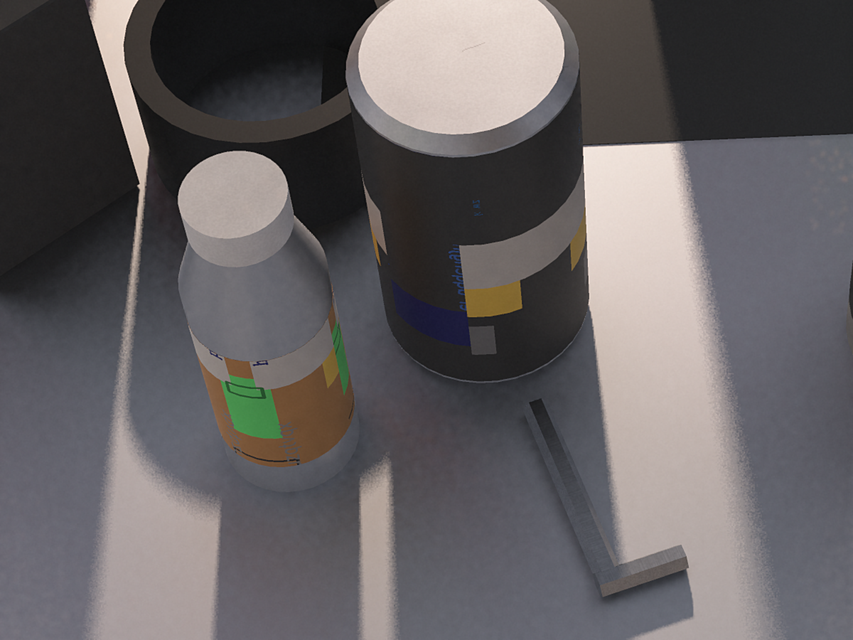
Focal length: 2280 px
Looking at this photo, is the can at pixel <473, 180> farther from the camera than the spot at <101, 339>?
A: Yes B: No
Answer:
B
please estimate depth for the hex key at pixel <587, 516>
A: 683 millimeters B: 347 millimeters C: 90 millimeters D: 177 millimeters
Answer:
A
What depth does the camera see the bottle at pixel <264, 325> at?
A: 634 millimeters B: 310 millimeters
Answer:
A
Estimate how far from the lens the spot at <473, 262> is.
A: 313 millimeters B: 456 millimeters C: 214 millimeters D: 665 millimeters
Answer:
D
Estimate depth: the spot at <442, 284>.
A: 340 millimeters B: 1346 millimeters C: 677 millimeters D: 2677 millimeters
Answer:
C
How far away from the viewer does the spot at <588, 230> sit?
A: 2438 millimeters B: 419 millimeters C: 753 millimeters D: 1355 millimeters
Answer:
C
Camera distance of the spot at <332, 311>?
A: 1442 millimeters B: 298 millimeters C: 656 millimeters
Answer:
C
what is distance of the spot at <195, 585> to the camera
A: 689 millimeters B: 1509 millimeters
Answer:
A
